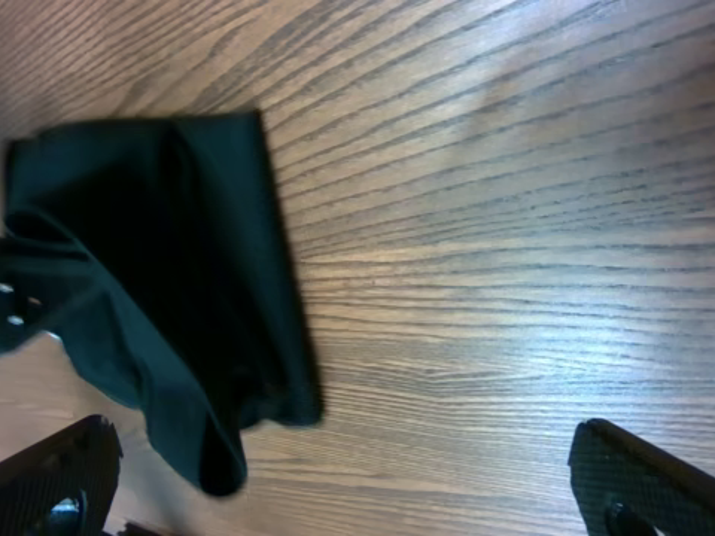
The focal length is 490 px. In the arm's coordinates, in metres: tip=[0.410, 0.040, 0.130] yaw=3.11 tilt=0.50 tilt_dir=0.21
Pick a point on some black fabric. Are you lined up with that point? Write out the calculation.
Black fabric: pixel (142, 192)
Where the gripper would land: (502, 198)
Gap right in the picture ~ -0.193 m
Gap up in the picture ~ -0.028 m
Picture right, in the arm's axes = (cos(yaw), sin(yaw)) = (cos(3.11), sin(3.11)) = (-1.000, 0.032)
Picture up, in the arm's axes = (-sin(yaw), cos(yaw)) = (-0.032, -1.000)
Move = gap right * picture right + gap up * picture up = -0.193 * (-1.000, 0.032) + (-0.028) * (-0.032, -1.000) = (0.194, 0.022) m
New position = tip + move = (0.410, 0.040) + (0.194, 0.022) = (0.604, 0.062) m
Distance to move = sqrt(0.194**2 + 0.022**2) = 0.195 m
Lined up (within 0.02 m)? 0.195 >= 0.02, so no
